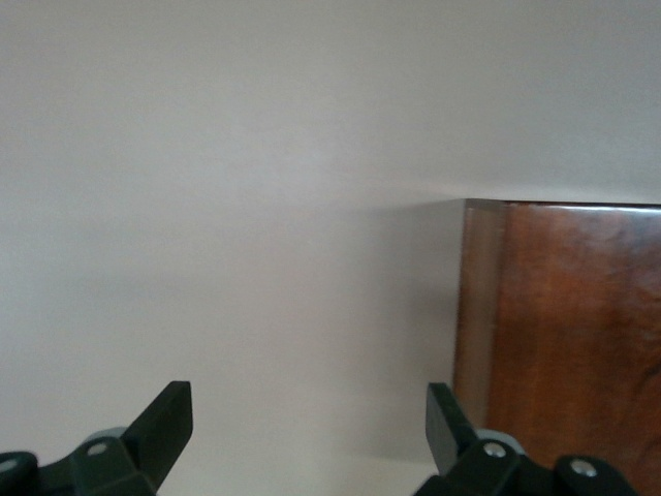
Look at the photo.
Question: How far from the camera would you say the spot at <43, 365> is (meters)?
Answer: 0.709m

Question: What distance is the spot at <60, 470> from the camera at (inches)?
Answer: 4.2in

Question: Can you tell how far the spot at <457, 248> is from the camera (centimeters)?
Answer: 56.4cm

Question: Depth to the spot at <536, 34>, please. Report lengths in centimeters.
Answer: 51.2cm

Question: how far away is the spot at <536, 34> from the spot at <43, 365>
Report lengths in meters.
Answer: 0.939m

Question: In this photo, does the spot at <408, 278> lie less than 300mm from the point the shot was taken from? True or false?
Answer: False

